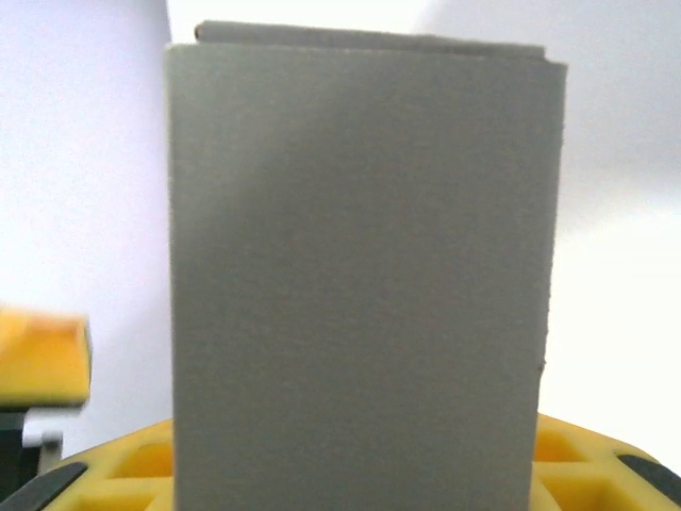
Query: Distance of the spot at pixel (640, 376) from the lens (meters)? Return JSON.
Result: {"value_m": 0.15}
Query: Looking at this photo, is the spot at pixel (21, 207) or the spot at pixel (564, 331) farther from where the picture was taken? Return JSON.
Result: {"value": "spot at pixel (21, 207)"}
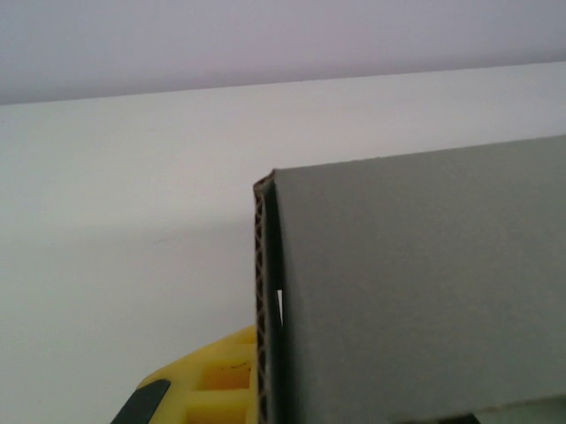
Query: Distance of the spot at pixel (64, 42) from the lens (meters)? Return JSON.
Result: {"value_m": 0.45}
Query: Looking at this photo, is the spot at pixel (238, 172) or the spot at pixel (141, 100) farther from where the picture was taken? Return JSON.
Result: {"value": "spot at pixel (141, 100)"}
